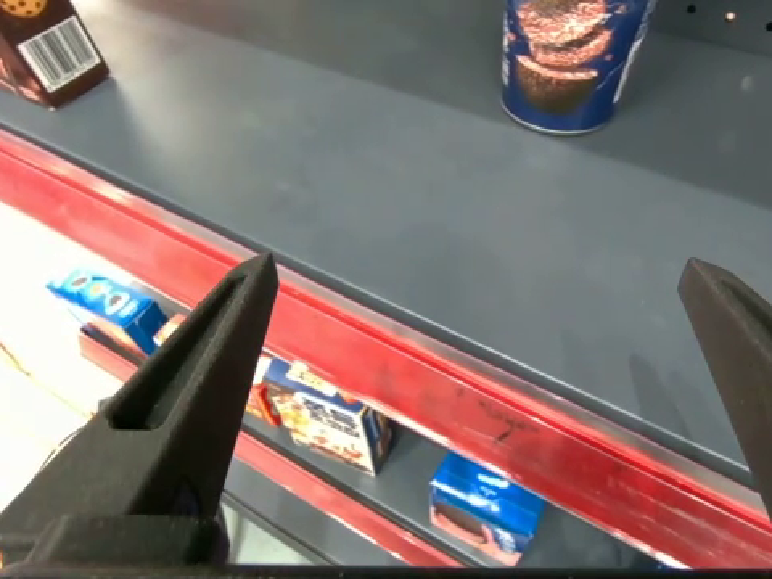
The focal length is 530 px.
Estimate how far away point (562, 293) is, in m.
0.21
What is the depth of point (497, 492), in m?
0.42
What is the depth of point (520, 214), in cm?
24.0
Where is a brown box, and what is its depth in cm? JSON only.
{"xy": [16, 42], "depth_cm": 26.6}
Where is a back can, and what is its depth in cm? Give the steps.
Location: (573, 39)
Edges: (502, 67), (629, 67)
Size in the image = 629 − 502 = 127 px
Actual size ≈ 6.2 cm
Distance from the camera = focal length × actual size / size in the image = 530 × 6.2 / 127 = 25.9 cm
